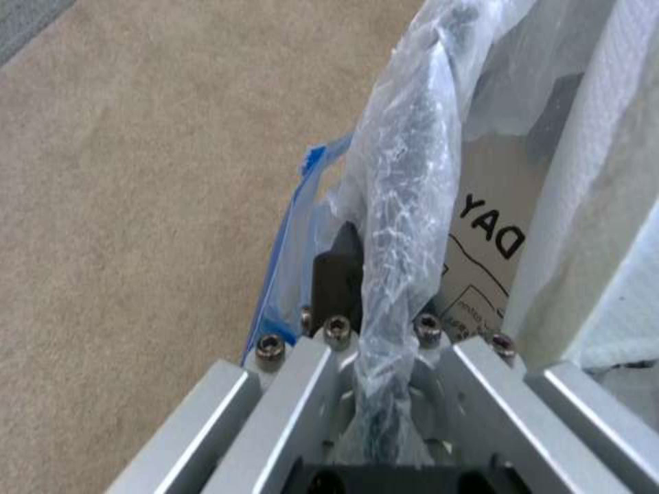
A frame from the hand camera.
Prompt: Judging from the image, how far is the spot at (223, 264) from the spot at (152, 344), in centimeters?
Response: Estimated: 11 centimeters.

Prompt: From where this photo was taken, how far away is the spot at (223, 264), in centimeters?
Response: 42 centimeters, roughly.

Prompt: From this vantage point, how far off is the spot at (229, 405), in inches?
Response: Roughly 3 inches from the viewpoint.

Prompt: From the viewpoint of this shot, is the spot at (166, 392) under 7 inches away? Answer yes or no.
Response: no

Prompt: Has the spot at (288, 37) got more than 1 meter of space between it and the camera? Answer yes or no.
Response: no

